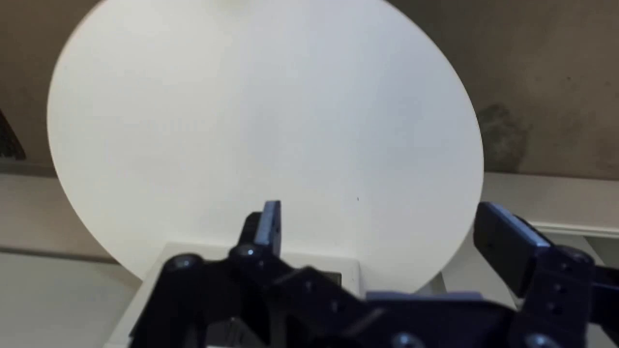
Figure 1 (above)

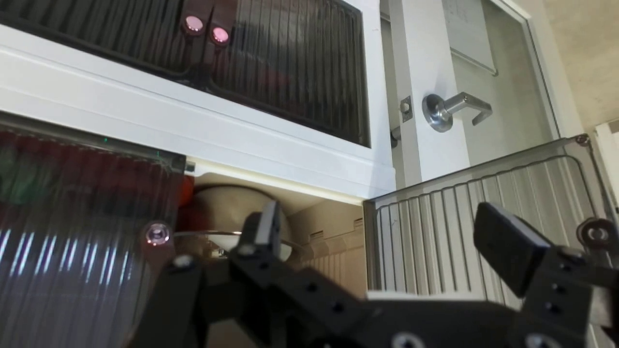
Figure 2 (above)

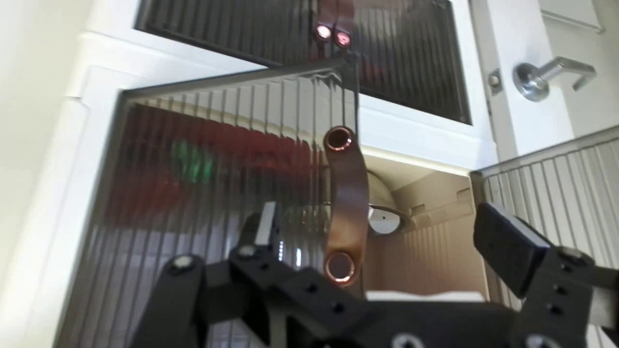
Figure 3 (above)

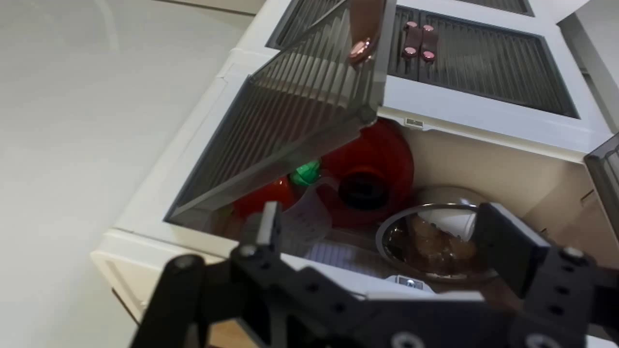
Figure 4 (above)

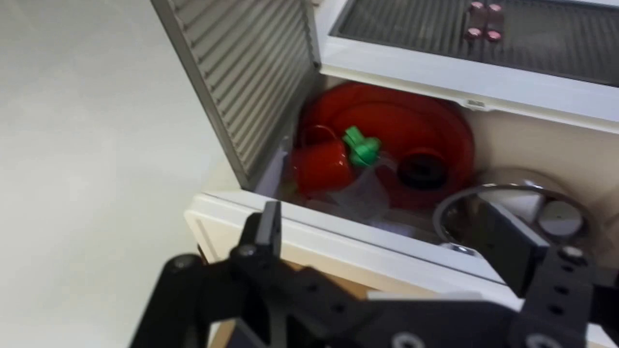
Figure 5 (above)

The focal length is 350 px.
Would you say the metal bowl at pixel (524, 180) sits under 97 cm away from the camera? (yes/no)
Yes
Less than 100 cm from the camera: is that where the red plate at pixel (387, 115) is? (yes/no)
Yes
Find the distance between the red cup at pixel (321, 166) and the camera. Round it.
Around 53 cm.
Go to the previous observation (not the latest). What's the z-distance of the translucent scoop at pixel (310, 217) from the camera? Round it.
Estimated at 53 cm.
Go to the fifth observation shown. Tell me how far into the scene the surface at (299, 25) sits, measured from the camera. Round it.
It's roughly 39 cm from the lens.
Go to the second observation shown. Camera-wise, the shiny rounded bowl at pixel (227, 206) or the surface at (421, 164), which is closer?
The shiny rounded bowl at pixel (227, 206).
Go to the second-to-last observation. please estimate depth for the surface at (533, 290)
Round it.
About 9 cm from the camera.
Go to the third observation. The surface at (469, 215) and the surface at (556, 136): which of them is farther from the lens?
The farther one is the surface at (556, 136).
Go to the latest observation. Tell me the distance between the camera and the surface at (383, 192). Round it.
About 57 cm.
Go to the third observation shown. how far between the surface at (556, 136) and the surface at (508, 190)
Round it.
Close to 55 cm.
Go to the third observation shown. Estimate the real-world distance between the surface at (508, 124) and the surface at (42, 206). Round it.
I'd say 83 cm.
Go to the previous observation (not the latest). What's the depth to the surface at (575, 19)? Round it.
Estimated at 99 cm.
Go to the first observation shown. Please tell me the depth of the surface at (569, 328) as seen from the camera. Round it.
It's 8 cm away.
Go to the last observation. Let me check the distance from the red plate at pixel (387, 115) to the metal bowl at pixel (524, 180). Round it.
I get 20 cm.
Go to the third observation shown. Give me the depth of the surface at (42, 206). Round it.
Its depth is about 25 cm.
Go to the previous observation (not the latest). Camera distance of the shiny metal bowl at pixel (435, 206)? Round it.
It's roughly 47 cm from the lens.
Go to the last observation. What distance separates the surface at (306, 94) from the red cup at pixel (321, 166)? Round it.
About 14 cm.
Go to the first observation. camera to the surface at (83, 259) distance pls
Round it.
I'd say 117 cm.
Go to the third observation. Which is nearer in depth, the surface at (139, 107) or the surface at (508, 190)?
The closer one is the surface at (139, 107).
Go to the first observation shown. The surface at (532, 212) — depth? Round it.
Approximately 131 cm.
